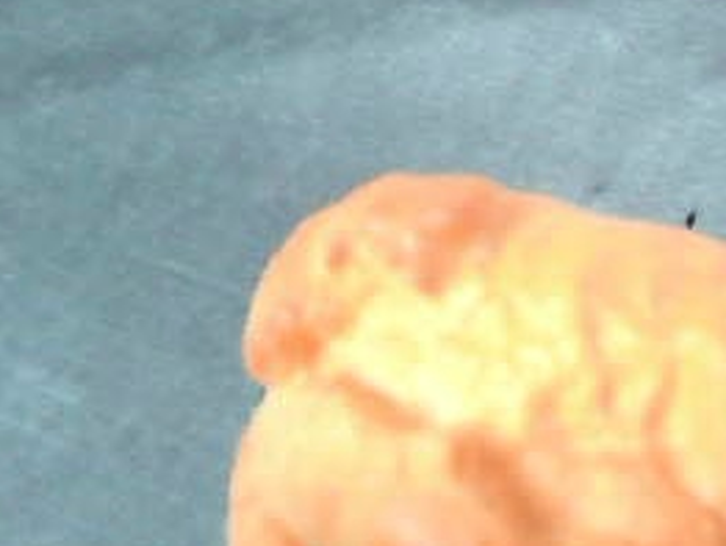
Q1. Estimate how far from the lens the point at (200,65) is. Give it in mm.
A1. 347

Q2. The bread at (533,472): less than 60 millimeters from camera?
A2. No

